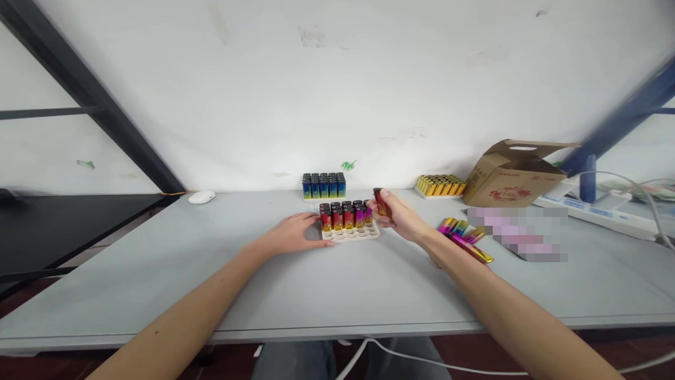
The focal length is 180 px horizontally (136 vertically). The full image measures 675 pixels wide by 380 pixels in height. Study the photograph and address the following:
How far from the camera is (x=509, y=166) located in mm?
439

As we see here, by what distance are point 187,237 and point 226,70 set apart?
0.51 metres

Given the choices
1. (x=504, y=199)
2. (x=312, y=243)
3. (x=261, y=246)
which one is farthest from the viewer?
(x=504, y=199)

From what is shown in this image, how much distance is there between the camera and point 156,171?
484 mm

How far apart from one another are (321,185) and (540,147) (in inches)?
20.46

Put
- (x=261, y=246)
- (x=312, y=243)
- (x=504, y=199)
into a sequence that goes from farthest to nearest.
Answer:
(x=504, y=199) → (x=312, y=243) → (x=261, y=246)

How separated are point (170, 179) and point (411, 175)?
696mm

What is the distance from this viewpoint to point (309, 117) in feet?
1.39

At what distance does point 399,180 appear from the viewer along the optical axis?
531 mm

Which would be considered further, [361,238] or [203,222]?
[203,222]

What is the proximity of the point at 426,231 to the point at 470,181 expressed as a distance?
330 millimetres

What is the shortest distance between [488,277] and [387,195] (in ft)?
0.59

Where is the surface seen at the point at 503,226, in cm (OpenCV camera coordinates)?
(46.9, 13.5, 48.9)

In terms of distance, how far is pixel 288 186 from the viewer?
0.55 metres

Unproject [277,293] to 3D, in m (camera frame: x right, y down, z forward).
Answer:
(-0.084, 0.195, 0.255)

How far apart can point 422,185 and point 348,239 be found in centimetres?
31.4

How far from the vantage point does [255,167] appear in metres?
0.51

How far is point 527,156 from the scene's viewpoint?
41.2 cm

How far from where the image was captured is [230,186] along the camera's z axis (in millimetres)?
549

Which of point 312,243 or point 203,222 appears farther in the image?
point 203,222

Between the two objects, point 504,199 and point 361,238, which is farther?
point 504,199

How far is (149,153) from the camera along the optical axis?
0.46m

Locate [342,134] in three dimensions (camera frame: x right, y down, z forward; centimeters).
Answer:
(1.3, -18.7, 44.4)
